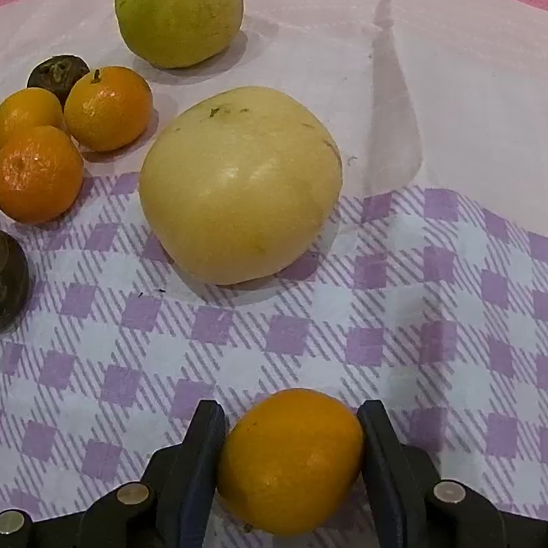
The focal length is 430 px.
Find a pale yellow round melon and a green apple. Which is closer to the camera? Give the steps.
Pale yellow round melon: at (240, 183), depth ≈ 11.0 cm
Green apple: at (179, 2), depth ≈ 15.2 cm
Depths: 11.0 < 15.2
Closer: pale yellow round melon
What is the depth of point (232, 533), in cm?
11.3
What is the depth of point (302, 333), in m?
0.14
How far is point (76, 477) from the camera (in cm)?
11.9
